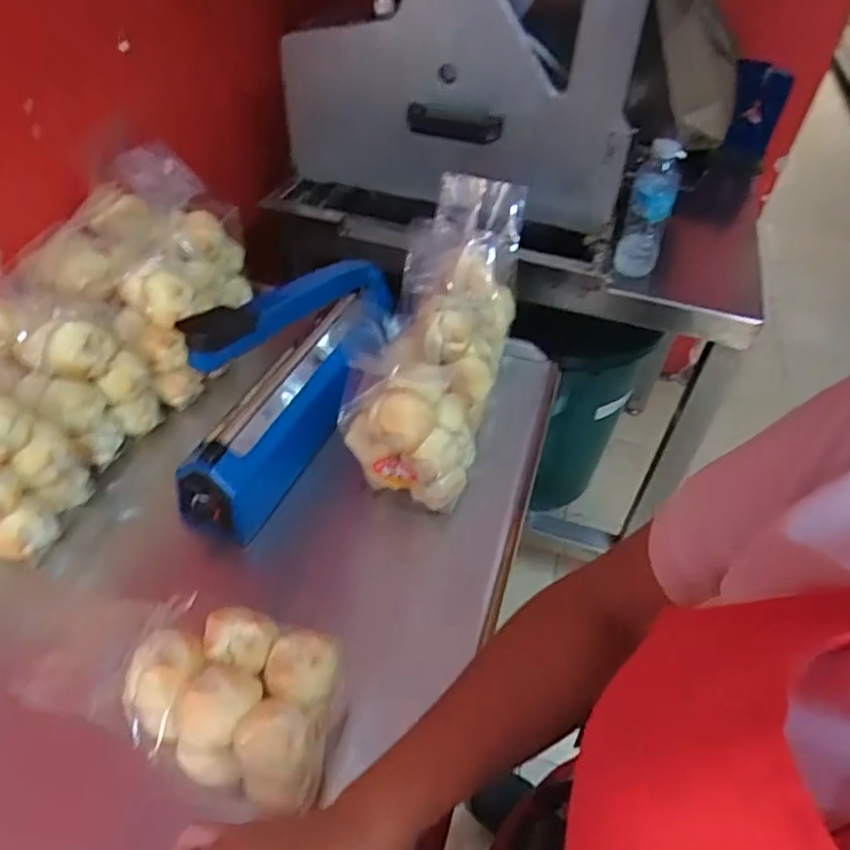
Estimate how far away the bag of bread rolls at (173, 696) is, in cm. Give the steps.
Opposite edges: (10, 687), (342, 721)
Real size ≈ 24.1 cm
Size in pixels = √((342 − 10)² + (721 − 687)²) = 334 px
Focal length ≈ 640 px
Distance from the camera = focal length × real size ÷ size in pixels = 640 × 24.1 ÷ 334 = 46.2 cm
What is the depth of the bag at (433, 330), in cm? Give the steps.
Opposite edges: (476, 176), (389, 490)
Real size ≈ 32.4 cm
Size in pixels = √((476 − 389)² + (490 − 176)²) = 326 px
Distance from the camera = focal length × real size ÷ size in pixels = 640 × 32.4 ÷ 326 = 63.6 cm
